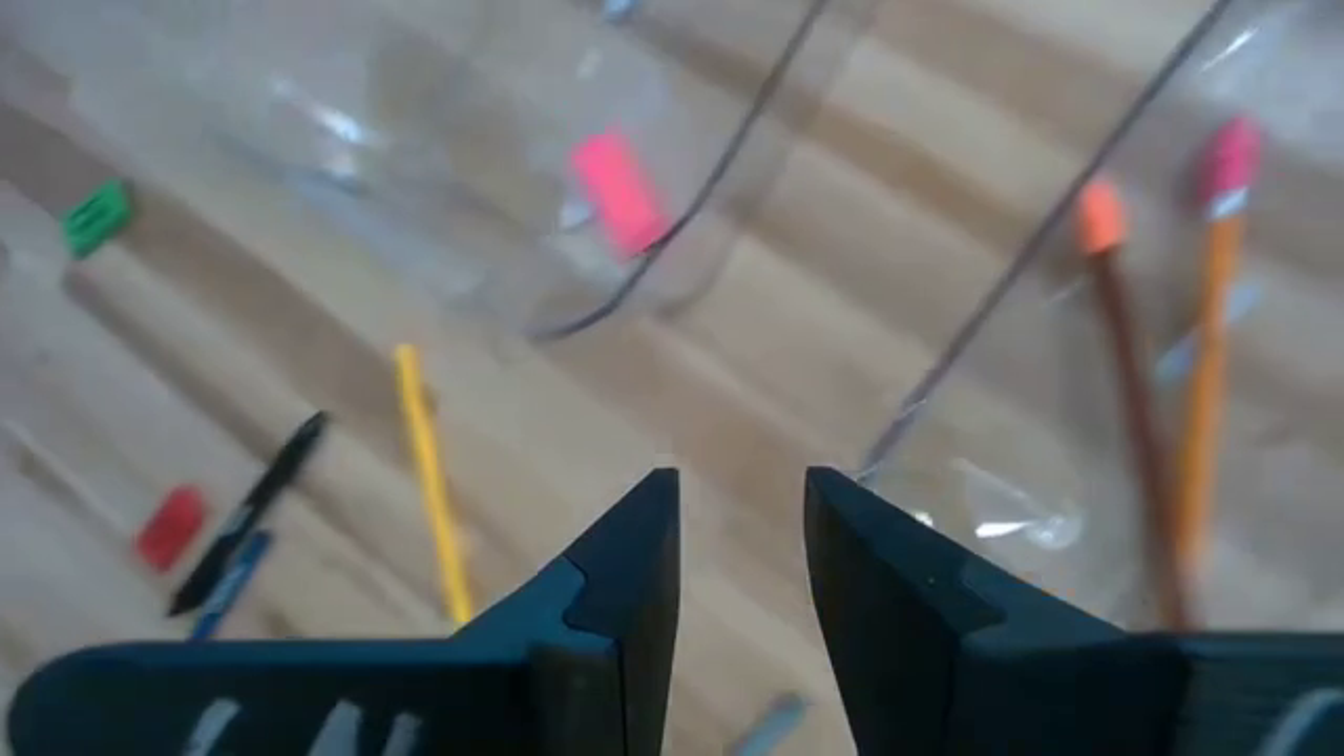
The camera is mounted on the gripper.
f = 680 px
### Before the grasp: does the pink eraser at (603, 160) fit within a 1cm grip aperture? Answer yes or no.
No

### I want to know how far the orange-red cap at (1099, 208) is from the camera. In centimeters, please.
23.5cm

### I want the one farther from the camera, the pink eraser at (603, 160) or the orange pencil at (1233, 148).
The pink eraser

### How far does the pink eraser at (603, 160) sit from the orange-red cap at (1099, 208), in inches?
7.6in

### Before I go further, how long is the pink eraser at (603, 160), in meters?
0.056m

